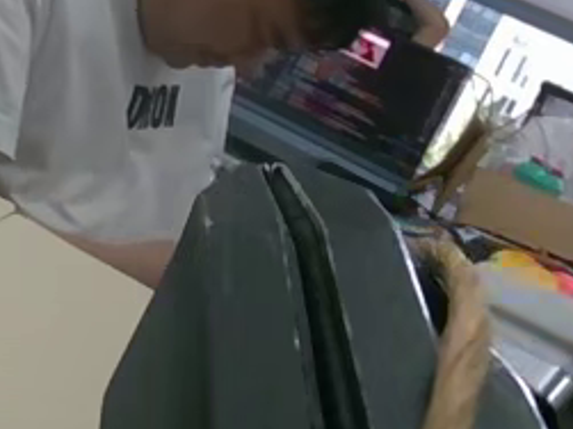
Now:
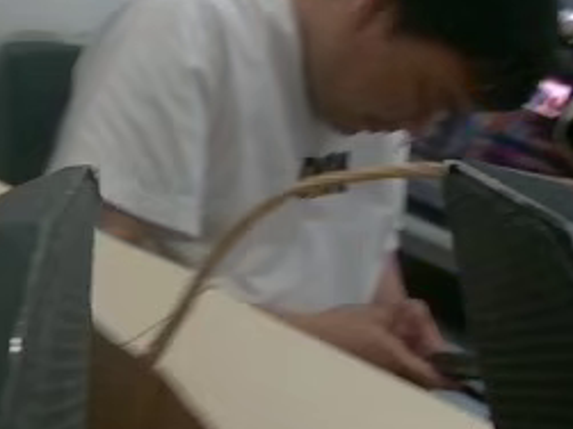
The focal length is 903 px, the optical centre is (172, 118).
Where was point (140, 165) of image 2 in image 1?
out of view
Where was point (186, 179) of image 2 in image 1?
[6, 96]
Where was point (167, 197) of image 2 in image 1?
out of view
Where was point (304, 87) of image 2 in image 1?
[136, 14]
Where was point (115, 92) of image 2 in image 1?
out of view
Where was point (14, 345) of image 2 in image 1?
on the gripper
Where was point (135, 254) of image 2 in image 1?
out of view
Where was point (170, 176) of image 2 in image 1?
out of view
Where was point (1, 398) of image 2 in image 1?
on the gripper
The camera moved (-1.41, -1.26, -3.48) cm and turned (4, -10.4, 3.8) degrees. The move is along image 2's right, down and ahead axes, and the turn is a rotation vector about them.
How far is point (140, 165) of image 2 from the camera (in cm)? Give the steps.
Same point in image 1: out of view, so can't triangulate
Estimated depth ≈ 90.5 cm
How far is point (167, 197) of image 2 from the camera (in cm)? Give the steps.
Same point in image 1: out of view, so can't triangulate
Estimated depth ≈ 90.9 cm
